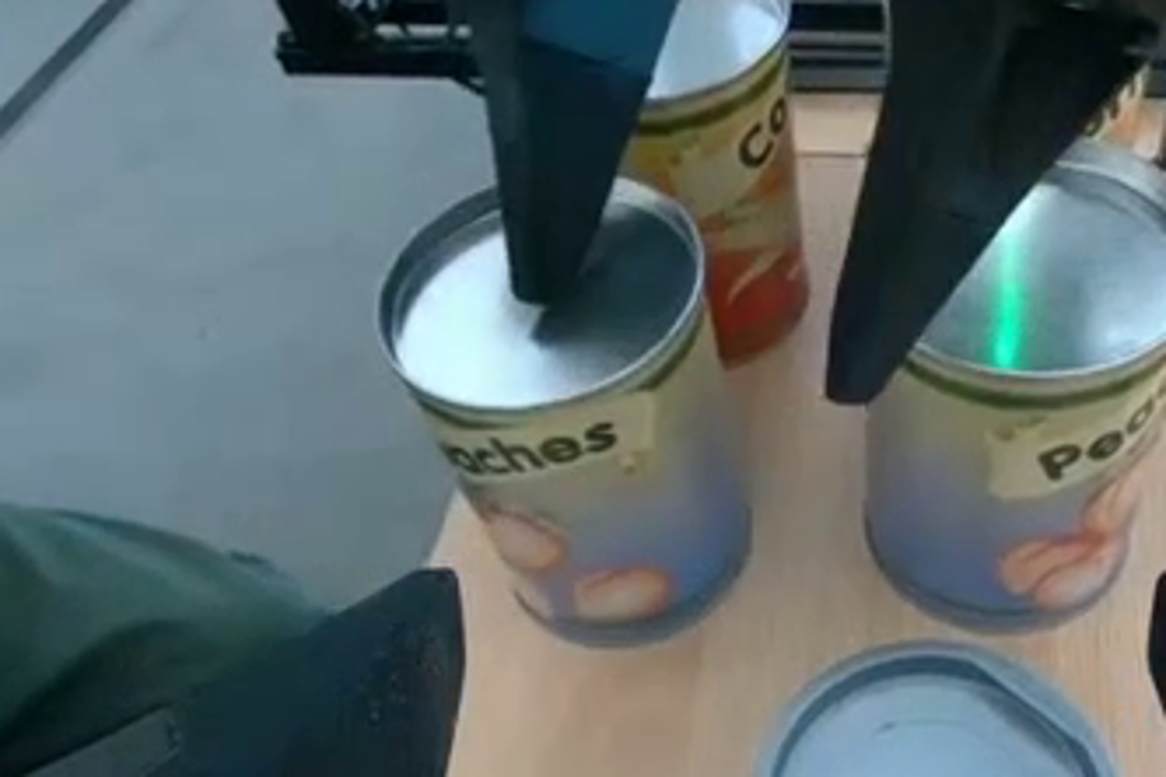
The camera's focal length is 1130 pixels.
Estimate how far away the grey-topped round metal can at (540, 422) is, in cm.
24.0
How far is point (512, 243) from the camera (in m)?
0.228
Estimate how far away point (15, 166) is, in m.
2.231
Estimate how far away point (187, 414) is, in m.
1.717
